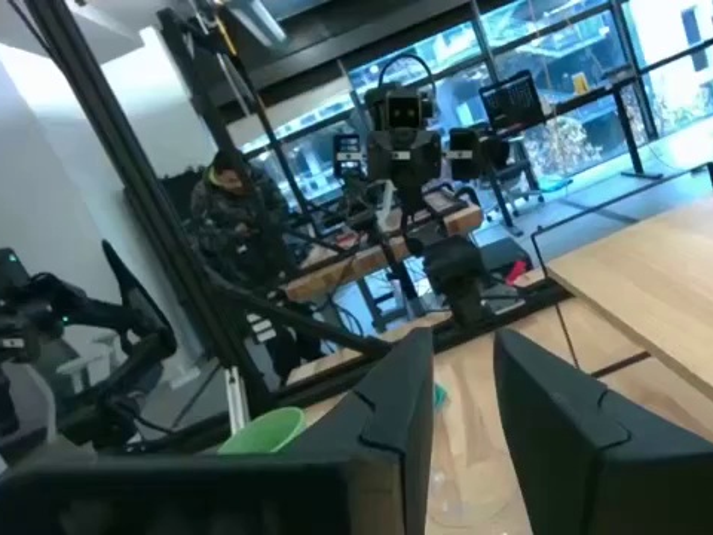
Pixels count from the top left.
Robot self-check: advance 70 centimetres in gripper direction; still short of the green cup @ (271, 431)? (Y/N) N
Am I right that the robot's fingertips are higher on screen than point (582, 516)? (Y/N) Y
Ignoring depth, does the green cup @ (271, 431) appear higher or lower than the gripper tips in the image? lower
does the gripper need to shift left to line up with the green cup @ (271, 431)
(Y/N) Y
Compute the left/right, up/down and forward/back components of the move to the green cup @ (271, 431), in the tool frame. left by 16.9 centimetres; down by 26.6 centimetres; forward by 29.6 centimetres
